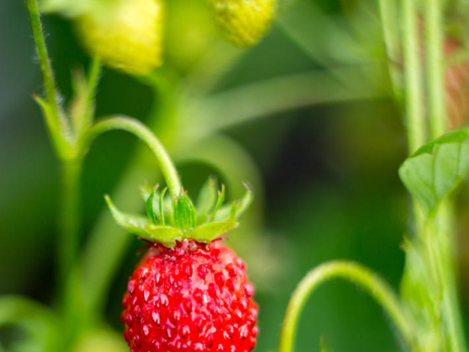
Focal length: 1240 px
As far as I can tell, the green calyx at (183, 216) is 12 centimetres from the camera.
The estimated distance from the ripe red strawberry at (191, 327) to the strawberry stalk at (302, 299) is 1 centimetre.
The estimated depth of the strawberry stalk at (302, 299) from the camera is 11 centimetres.
Subtracting the depth of pixel (221, 275) from that of pixel (355, 42) gives 5 centimetres.
The picture puts pixel (200, 257) at a depth of 12 centimetres.
Looking through the camera, the ripe red strawberry at (191, 327) is about 12 centimetres away.
Straight-line distance, pixel (443, 155) to pixel (355, 42): 6 centimetres.
Pixel (443, 155) has a depth from the camera of 12 centimetres.
